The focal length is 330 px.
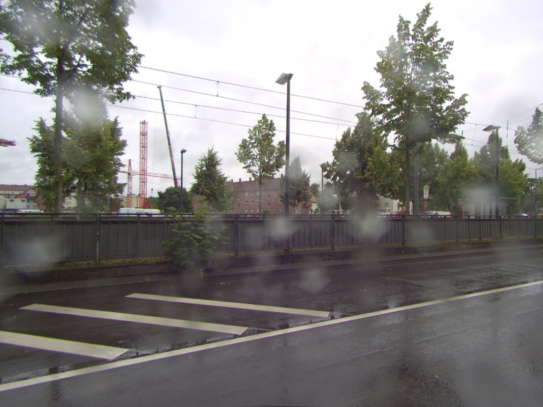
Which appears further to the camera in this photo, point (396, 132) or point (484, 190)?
point (484, 190)

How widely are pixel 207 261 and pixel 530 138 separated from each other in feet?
58.4

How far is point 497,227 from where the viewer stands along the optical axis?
43.3 ft

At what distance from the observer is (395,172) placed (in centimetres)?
4130

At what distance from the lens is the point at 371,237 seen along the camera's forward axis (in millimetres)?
9900

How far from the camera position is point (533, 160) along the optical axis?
16875 millimetres

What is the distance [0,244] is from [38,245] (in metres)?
0.51

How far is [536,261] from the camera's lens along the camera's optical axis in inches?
572

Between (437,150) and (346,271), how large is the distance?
42.3m

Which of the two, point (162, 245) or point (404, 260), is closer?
point (162, 245)

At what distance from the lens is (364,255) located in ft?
31.3

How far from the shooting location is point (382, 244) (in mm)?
10180

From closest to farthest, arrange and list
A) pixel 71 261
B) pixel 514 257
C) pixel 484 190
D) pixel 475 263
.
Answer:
pixel 71 261 < pixel 475 263 < pixel 514 257 < pixel 484 190

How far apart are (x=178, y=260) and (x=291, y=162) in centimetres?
3052

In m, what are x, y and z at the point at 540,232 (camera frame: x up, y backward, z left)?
(-1.29, -14.80, -12.27)

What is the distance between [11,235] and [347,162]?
35.4 metres

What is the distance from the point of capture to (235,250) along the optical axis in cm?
779

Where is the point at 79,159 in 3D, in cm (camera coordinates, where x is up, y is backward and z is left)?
(208, -1684, 944)

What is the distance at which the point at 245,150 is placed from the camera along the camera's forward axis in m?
21.8

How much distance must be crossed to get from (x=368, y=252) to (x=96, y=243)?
274 inches

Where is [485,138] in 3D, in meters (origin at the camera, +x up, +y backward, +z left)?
(10.89, -56.68, -36.99)

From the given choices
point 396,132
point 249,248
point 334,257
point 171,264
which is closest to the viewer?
point 171,264

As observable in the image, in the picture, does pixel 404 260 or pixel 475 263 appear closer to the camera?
pixel 404 260
